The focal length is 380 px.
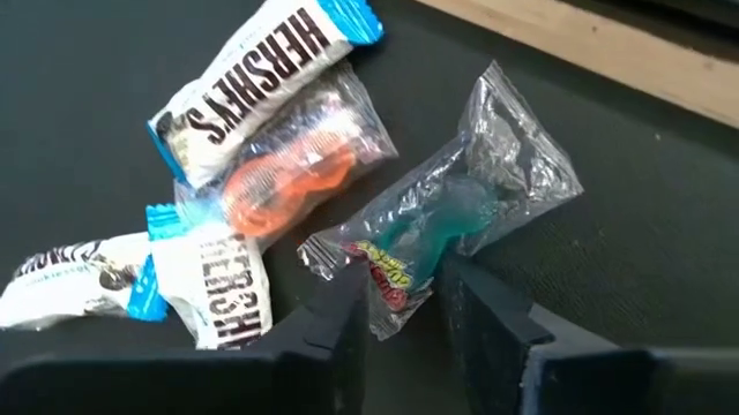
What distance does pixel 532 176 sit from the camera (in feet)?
0.307

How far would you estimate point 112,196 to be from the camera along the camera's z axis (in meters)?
0.147

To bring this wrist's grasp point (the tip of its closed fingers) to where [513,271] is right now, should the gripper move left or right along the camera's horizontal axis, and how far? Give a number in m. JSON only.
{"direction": "right", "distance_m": 0.027}

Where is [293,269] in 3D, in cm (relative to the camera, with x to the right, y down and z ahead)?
(-2.7, 2.0, 12.3)

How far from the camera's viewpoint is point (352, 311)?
71mm

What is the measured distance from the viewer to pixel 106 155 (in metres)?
0.148

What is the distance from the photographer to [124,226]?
0.475 feet

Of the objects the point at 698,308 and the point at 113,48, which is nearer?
the point at 698,308

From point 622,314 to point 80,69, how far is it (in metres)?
0.213

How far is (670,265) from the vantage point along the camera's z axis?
0.093 meters

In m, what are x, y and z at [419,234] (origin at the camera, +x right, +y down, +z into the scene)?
(0.011, 0.007, 0.099)

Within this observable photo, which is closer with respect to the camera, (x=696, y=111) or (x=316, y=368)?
(x=316, y=368)

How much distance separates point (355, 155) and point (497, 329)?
0.060 meters

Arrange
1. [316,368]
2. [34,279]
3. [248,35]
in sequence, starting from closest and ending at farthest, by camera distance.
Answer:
[316,368] < [248,35] < [34,279]

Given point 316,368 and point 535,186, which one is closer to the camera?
point 316,368

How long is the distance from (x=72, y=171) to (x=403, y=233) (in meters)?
0.146

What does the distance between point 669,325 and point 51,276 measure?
0.655 ft

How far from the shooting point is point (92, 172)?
0.493 ft

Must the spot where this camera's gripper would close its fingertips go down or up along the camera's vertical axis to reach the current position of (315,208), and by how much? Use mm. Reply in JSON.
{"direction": "up", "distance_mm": 18}

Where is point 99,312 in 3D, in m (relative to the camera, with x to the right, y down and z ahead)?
(-0.106, 0.040, 0.141)

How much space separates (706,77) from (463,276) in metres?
0.077

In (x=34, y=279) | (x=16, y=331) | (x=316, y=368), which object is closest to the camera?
(x=316, y=368)

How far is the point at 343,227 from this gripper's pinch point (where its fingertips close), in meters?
0.025

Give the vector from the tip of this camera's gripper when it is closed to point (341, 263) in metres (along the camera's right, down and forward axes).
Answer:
(-0.021, -0.002, 0.001)

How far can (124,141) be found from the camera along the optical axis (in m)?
0.146

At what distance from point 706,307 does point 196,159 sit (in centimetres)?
14.9

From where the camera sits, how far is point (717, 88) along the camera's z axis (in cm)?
9.0
